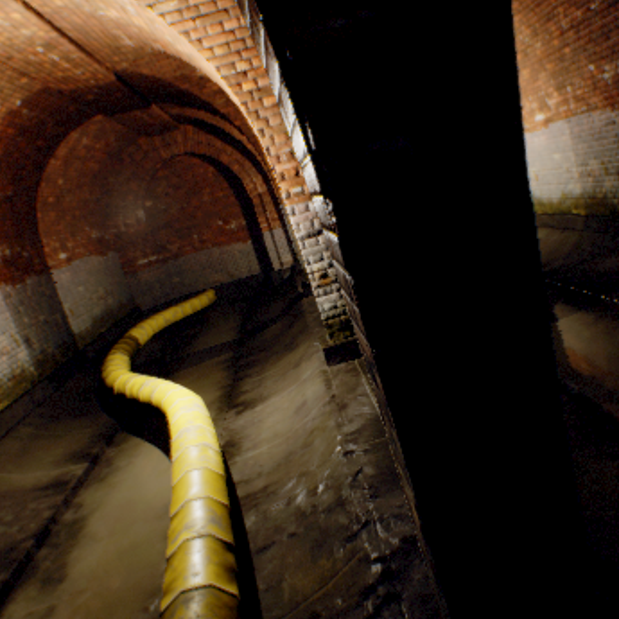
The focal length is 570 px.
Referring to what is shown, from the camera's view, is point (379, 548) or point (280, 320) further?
point (280, 320)

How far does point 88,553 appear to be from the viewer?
4990mm

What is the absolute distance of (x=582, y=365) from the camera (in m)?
5.66

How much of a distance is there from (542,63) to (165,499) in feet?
29.5

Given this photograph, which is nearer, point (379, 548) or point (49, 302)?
point (379, 548)

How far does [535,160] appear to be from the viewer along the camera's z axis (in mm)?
11183

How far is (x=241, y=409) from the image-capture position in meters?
7.04

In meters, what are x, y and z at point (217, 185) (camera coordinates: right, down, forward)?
(-2.47, -3.37, 16.35)

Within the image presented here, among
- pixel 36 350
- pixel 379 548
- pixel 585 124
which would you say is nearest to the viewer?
pixel 379 548

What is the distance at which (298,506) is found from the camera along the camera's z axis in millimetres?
4161

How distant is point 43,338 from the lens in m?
10.2

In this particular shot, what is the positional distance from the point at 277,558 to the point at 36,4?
5784 millimetres

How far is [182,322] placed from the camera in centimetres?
1517

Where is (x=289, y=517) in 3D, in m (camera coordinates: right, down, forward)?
(-0.13, 1.53, 4.12)

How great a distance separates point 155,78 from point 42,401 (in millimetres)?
5343

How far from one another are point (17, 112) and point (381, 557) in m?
8.65

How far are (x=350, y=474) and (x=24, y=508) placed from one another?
3.94 meters

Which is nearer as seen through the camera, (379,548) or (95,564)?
(379,548)

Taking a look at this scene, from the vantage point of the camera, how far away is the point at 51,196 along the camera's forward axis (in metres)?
11.8

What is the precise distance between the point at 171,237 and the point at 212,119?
12.6 ft

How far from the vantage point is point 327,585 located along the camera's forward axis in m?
3.13

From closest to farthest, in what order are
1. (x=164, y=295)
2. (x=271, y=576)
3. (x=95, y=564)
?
(x=271, y=576) → (x=95, y=564) → (x=164, y=295)

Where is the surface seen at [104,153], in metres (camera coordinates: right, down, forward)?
(-4.70, -3.58, 13.97)
